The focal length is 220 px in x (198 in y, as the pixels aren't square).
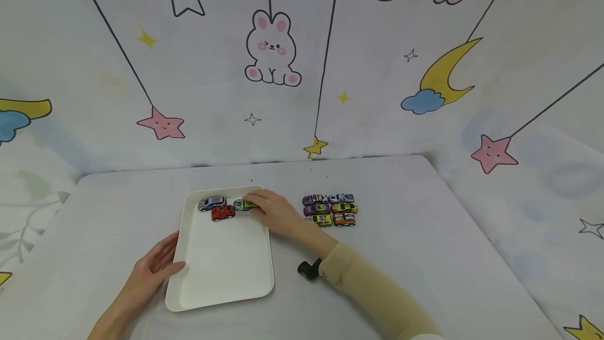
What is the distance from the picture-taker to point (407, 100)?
0.549 meters

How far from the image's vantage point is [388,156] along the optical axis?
0.716 metres

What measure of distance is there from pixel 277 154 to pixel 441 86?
0.447 m

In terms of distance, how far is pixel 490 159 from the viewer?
518 millimetres

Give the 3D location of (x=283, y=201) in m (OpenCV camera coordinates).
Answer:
(-0.036, 0.073, 0.458)

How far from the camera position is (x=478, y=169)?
21.65 inches

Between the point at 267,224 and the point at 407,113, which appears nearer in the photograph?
the point at 267,224

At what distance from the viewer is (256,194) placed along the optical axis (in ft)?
1.531

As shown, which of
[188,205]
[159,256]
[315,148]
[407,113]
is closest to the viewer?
[159,256]

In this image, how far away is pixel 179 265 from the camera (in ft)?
1.365

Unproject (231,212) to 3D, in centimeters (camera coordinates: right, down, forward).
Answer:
(-16.1, 11.1, 52.3)

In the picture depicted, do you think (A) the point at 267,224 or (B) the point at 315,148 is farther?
(B) the point at 315,148

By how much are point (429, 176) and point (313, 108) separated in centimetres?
45.4

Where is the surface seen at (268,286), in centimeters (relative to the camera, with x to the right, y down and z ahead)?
(-6.1, 24.8, 42.5)

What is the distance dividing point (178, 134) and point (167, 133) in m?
0.023

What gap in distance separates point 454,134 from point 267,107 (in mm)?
517

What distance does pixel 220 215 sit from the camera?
1.695 feet

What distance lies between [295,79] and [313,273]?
420 millimetres

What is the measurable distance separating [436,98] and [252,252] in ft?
1.933

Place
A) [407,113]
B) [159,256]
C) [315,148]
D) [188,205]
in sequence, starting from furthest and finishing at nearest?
[315,148], [407,113], [188,205], [159,256]

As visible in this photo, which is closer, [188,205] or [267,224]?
[267,224]

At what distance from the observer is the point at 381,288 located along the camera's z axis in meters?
0.348

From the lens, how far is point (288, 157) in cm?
65.5
